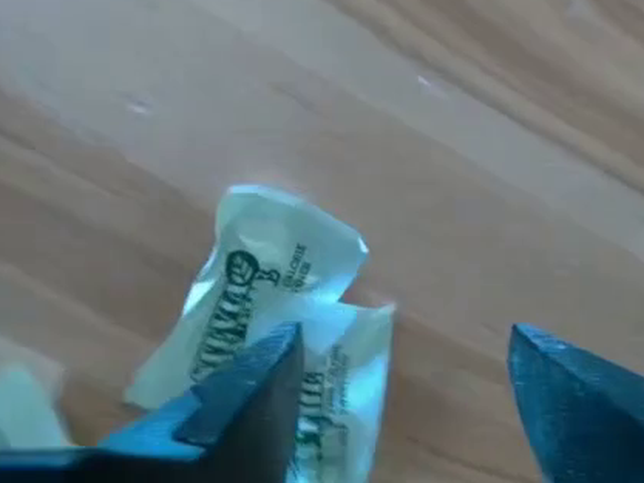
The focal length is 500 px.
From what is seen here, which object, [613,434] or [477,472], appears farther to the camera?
[477,472]

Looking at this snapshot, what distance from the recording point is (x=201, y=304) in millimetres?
114

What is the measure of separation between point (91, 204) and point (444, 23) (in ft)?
0.28

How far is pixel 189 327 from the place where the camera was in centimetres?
11.6

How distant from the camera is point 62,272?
120mm

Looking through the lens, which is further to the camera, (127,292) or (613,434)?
(127,292)

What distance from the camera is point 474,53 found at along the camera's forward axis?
103mm

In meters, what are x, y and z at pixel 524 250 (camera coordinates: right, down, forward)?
(0.046, 0.002, 0.112)

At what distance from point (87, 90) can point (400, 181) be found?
6.9 cm

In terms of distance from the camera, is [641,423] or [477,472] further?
[477,472]

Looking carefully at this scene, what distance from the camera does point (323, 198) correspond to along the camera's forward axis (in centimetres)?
11.2

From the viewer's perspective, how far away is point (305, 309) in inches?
4.48

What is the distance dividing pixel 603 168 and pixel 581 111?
0.045ft

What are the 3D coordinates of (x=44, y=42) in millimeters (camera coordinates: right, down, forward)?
(-57, -41, 109)

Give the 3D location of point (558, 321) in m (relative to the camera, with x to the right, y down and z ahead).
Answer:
(0.056, 0.019, 0.115)

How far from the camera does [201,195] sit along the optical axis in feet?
0.38

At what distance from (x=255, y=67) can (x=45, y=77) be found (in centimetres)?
4.4

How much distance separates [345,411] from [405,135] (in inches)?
2.57

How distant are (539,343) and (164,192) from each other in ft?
0.28

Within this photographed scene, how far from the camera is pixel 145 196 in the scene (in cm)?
11.5

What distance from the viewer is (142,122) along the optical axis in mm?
112
